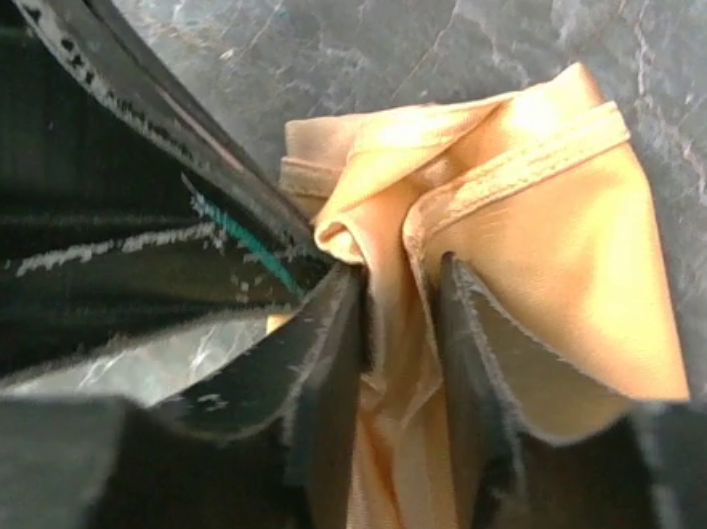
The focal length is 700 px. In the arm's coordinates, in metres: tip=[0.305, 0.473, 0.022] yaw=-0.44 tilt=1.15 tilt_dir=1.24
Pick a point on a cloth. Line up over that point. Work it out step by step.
Cloth: at (499, 181)
Going straight down, the gripper lands at: (401, 274)
Offset right in the picture ≈ 0.021 m
Offset up in the picture ≈ 0.018 m
Picture right, in the arm's axes = (cos(yaw), sin(yaw)) = (cos(-0.44), sin(-0.44)) = (0.905, -0.426)
Picture up, in the arm's axes = (-sin(yaw), cos(yaw)) = (0.426, 0.905)
Move = offset right × picture right + offset up × picture up = 0.021 × (0.905, -0.426) + 0.018 × (0.426, 0.905) = (0.027, 0.007) m
Goal = tip + move = (0.305, 0.473) + (0.027, 0.007) = (0.332, 0.480) m
Length of the move = √(0.027² + 0.007²) = 0.028 m
Lined up already (within 0.02 m)? 0.028 ≥ 0.02, so no
